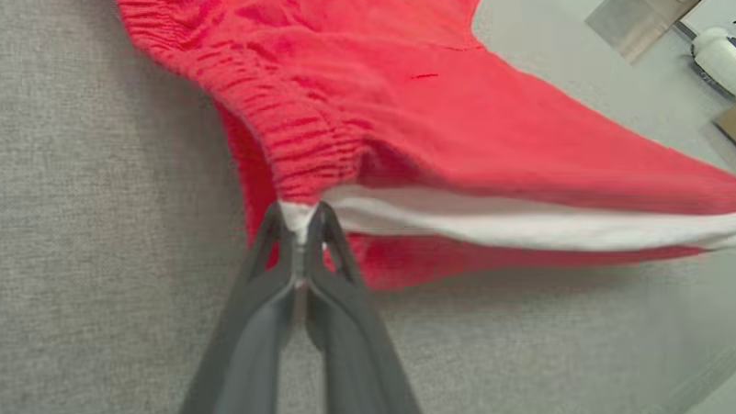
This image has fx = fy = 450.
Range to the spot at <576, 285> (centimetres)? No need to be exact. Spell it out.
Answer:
Twenty-six centimetres.
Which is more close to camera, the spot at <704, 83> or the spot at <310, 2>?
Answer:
The spot at <310, 2>.
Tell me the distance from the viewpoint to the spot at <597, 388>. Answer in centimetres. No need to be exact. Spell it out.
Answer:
Twenty-four centimetres.
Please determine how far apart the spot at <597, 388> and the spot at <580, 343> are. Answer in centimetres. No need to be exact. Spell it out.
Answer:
Two centimetres.
